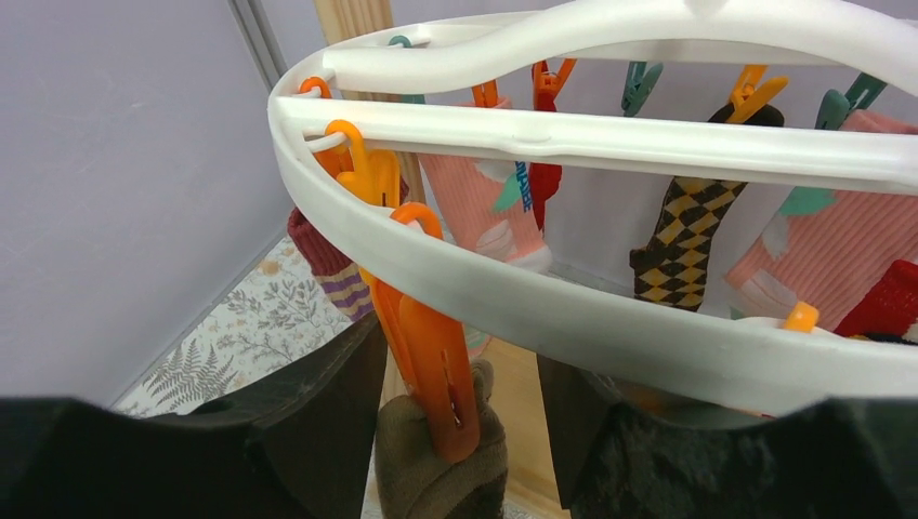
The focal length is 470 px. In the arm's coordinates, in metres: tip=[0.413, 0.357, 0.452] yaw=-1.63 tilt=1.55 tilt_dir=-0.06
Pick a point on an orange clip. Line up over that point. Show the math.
Orange clip: at (425, 335)
Going straight down, the gripper lands: below the picture
Gap right in the picture ≈ -0.008 m
Gap up in the picture ≈ -0.012 m (measured parallel to the ground, though from here the point appears above the landing spot)
Picture right, in the arm's axes = (cos(yaw), sin(yaw)) = (cos(-1.63), sin(-1.63)) = (-0.059, -0.998)
Picture up, in the arm's axes = (-sin(yaw), cos(yaw)) = (0.998, -0.059)
Move = gap right × picture right + gap up × picture up = -0.008 × (-0.059, -0.998) + (-0.012) × (0.998, -0.059) = (-0.012, 0.009) m
Goal = tip + move = (0.413, 0.357) + (-0.012, 0.009) = (0.401, 0.366) m
Distance to move = √((-0.012)² + 0.009²) = 0.015 m
Lined up before the move (within 0.02 m)? 0.015 < 0.02, so yes
